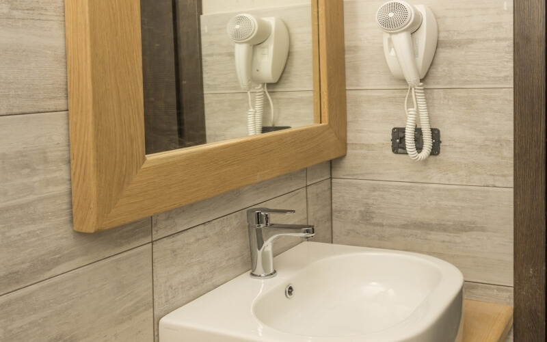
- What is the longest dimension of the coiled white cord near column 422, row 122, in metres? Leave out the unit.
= 0.171
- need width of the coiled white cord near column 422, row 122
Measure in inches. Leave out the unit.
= 2.1
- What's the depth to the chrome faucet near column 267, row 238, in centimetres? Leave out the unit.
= 197.3
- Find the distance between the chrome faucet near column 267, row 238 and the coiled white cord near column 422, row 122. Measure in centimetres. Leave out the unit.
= 49.5
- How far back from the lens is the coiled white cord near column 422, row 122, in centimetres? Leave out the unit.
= 220.6
